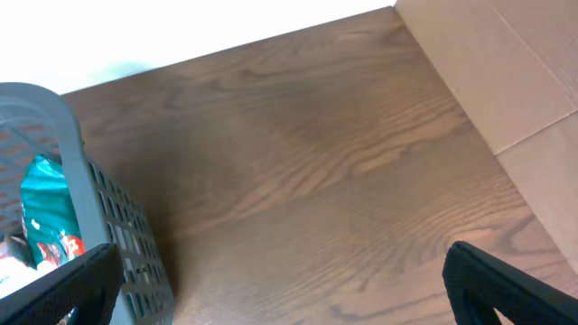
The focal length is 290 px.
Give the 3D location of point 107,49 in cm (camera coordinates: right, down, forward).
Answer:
(-32.4, -20.3, 52.5)

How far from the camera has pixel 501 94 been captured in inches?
20.15

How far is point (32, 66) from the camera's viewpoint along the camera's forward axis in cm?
50.1

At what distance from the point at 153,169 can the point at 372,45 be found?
0.523 meters

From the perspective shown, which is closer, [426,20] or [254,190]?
[254,190]

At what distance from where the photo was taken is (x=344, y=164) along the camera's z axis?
21.42 inches

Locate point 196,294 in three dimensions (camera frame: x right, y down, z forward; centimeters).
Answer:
(-14.0, 20.9, 45.5)

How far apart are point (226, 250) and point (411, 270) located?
12.09 inches

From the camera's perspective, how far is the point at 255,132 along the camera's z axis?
1.840 ft

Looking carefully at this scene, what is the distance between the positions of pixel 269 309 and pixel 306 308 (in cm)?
5.8

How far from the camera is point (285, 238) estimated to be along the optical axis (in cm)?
49.2

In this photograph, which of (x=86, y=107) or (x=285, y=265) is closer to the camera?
(x=285, y=265)

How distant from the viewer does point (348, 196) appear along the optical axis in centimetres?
52.3

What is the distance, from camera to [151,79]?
0.595 m

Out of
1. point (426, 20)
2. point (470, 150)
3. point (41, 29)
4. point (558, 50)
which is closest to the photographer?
point (558, 50)

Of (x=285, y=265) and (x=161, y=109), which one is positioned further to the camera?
(x=161, y=109)

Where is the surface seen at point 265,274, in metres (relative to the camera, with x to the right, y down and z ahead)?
(-0.033, 0.183, 0.470)

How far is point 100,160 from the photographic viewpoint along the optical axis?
52.9 cm

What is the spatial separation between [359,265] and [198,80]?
1.529 feet

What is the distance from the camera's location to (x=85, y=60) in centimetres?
53.0

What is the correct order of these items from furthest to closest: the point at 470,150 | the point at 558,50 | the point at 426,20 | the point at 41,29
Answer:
the point at 426,20
the point at 470,150
the point at 41,29
the point at 558,50

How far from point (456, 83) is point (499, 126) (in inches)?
4.81

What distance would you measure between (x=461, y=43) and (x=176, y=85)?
562mm
